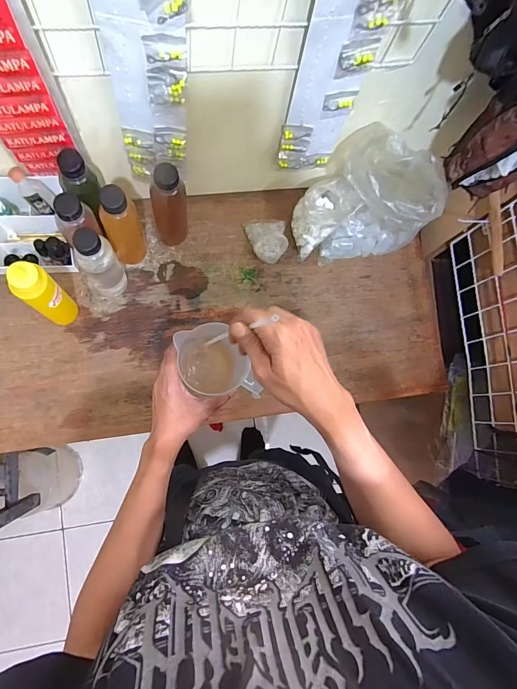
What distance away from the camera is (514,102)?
53.4cm

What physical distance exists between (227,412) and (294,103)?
54.3 centimetres

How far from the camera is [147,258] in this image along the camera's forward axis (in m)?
0.757

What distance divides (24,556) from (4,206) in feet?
4.384

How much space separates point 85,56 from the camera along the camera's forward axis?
0.478 m

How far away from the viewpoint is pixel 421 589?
0.267 m

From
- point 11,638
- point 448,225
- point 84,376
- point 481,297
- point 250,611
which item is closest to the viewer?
point 250,611

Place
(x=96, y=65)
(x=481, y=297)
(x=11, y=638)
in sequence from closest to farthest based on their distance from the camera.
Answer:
(x=96, y=65), (x=481, y=297), (x=11, y=638)

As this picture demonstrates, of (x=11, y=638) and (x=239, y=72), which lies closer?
(x=239, y=72)

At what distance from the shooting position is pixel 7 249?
68.3 cm

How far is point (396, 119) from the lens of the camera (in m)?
0.724

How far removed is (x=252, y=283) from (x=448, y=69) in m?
0.456

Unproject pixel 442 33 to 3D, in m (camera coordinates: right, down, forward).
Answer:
(0.251, -0.428, 0.568)

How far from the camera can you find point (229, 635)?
0.232 meters

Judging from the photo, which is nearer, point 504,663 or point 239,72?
point 504,663

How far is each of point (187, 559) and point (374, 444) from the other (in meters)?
0.222

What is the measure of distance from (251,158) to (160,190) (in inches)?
8.34

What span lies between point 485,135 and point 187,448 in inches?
47.02

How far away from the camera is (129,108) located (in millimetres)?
539

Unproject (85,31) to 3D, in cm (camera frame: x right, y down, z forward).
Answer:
(-21.3, -37.6, 45.2)

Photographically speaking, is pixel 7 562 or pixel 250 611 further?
pixel 7 562

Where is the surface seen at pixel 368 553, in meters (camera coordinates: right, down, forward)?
(0.094, 0.184, 0.306)

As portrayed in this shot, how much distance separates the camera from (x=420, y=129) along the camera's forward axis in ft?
2.406
